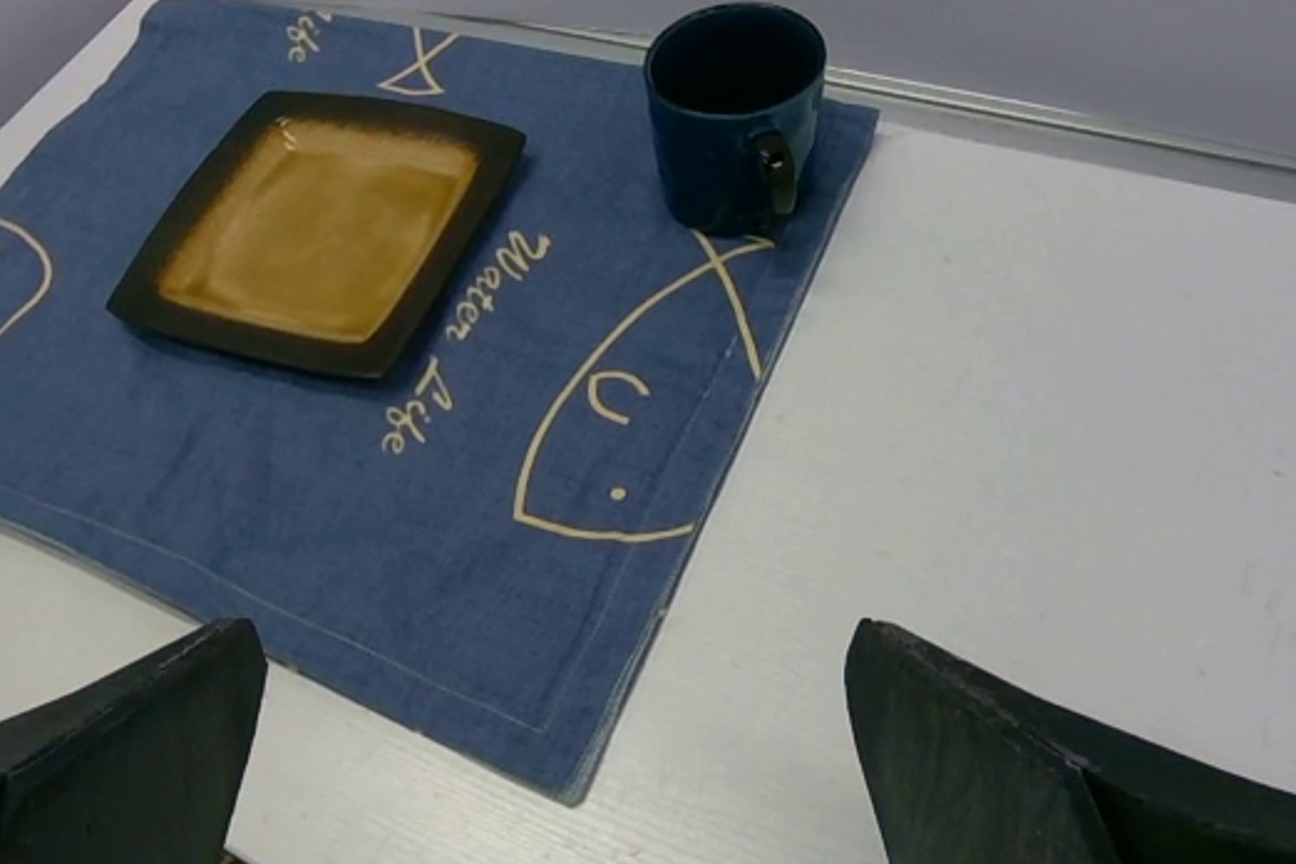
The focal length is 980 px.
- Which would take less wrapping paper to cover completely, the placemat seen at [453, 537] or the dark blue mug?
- the dark blue mug
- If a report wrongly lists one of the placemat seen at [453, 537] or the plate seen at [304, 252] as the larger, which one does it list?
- the plate
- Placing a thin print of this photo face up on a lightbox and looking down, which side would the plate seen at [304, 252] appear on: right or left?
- left
